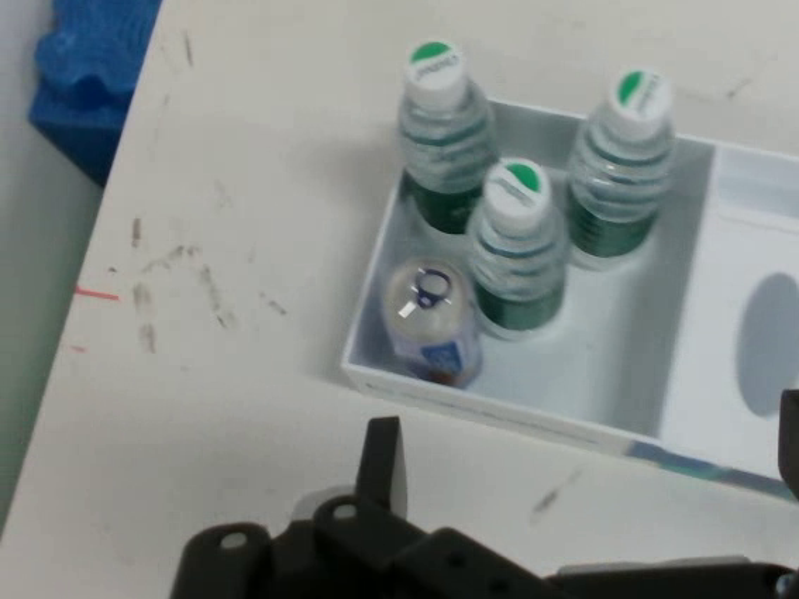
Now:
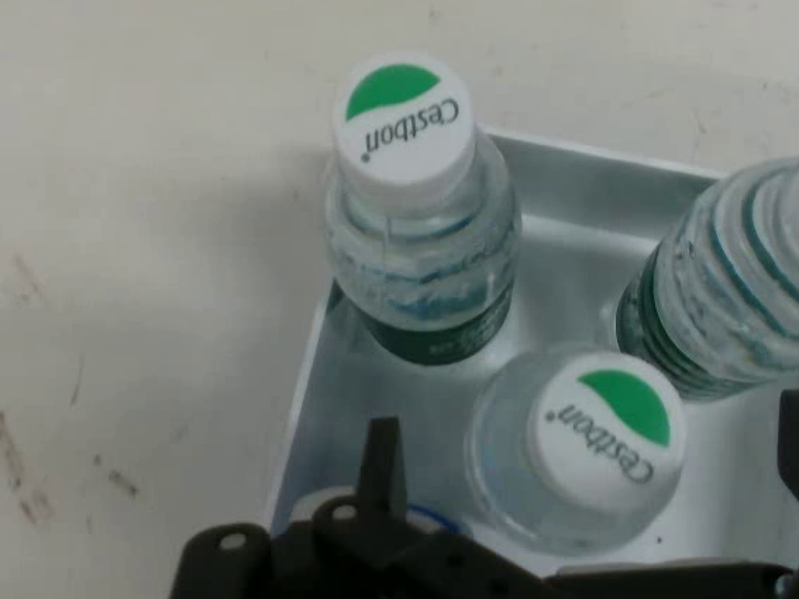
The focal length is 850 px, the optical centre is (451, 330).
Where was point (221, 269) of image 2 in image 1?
[334, 191]
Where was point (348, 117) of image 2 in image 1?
[411, 63]
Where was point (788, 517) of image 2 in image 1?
[665, 329]
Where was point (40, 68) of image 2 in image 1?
[230, 76]
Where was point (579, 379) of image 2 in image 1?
[503, 165]
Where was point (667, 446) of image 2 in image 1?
[537, 190]
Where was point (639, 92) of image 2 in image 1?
[587, 89]
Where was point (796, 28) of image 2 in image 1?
[687, 51]
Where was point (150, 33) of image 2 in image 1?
[295, 56]
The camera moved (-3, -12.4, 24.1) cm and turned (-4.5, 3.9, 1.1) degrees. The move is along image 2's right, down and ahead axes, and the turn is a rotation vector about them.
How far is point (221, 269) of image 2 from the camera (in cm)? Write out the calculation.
Match in image 1: (334, 191)
Lens distortion: small
Corrected for the turn = (334, 191) rotated by (4.5, -3.9, -1.1) degrees = (269, 122)
Disparity in y = 122 - 269 = -147 px
Pixels from centre = 122 - 330 = -208 px
Depth = (focal length × move down - pixels from centre × move ahead) / disparity = (850 × (-12.4) - (-208) × 24.1) / (-147) = (-10540 - (-5012.8)) / (-147) = -5527.2 / (-147) = 37.6 cm
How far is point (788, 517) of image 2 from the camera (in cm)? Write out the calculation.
Match in image 1: (665, 329)
Lens distortion: small
Corrected for the turn = (665, 329) rotated by (4.5, -3.9, -1.1) degrees = (604, 259)
Disparity in y = 259 - 517 = -258 px
Pixels from centre = 259 - 330 = -71 px
Depth = (focal length × move down - pixels from centre × move ahead) / disparity = (850 × (-12.4) - (-71) × 24.1) / (-258) = (-10540 - (-1711.1)) / (-258) = -8828.9 / (-258) = 34.2 cm
